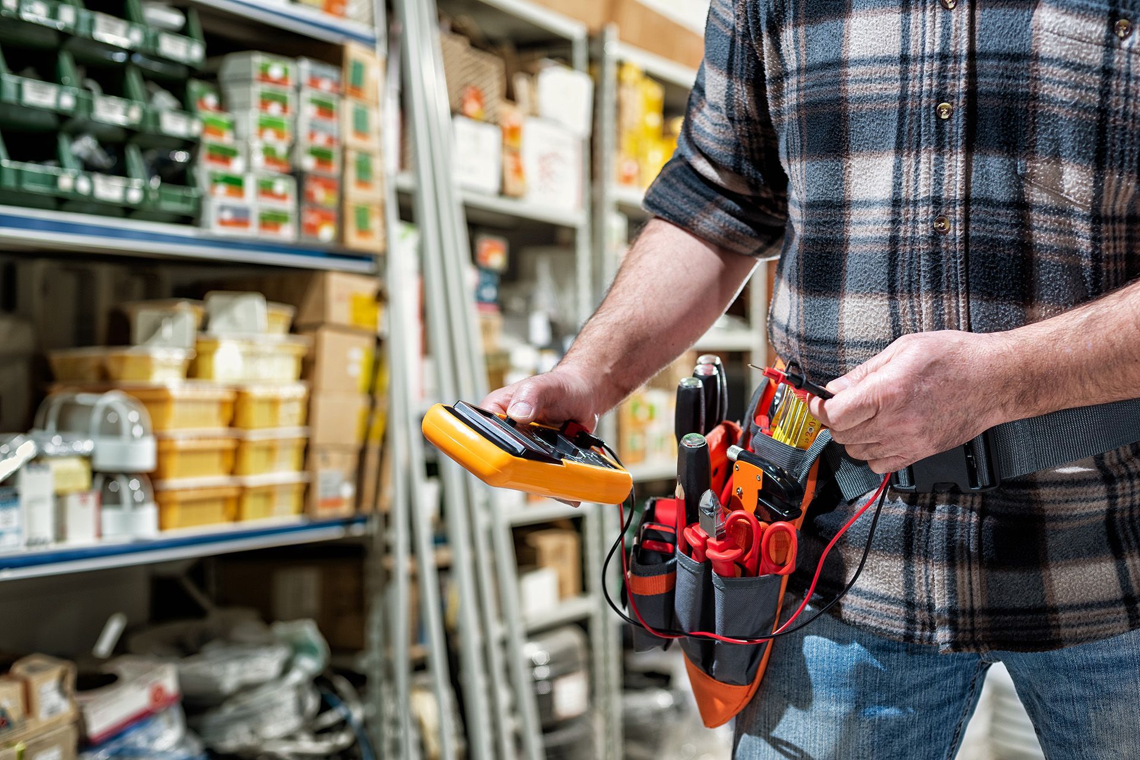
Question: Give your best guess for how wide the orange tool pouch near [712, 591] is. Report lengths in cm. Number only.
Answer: 13.4

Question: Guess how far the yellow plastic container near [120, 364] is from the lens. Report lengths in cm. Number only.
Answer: 209.7

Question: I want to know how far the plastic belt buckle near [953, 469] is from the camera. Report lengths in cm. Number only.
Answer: 111.1

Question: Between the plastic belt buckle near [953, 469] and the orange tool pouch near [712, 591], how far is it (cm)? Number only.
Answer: 22.8

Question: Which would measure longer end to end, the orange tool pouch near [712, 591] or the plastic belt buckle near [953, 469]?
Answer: orange tool pouch

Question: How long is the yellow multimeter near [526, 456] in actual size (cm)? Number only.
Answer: 16.8

